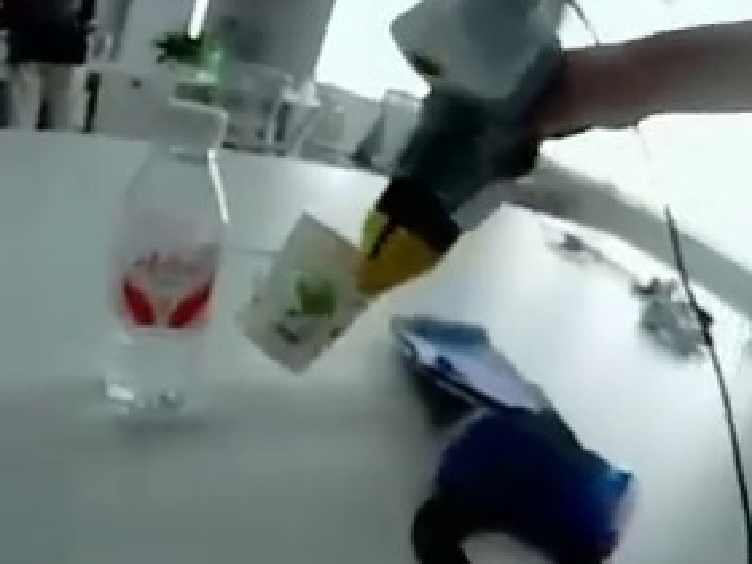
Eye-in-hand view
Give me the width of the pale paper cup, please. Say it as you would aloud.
six centimetres

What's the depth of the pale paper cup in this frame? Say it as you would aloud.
thirty-three centimetres

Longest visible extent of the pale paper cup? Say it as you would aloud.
eight centimetres

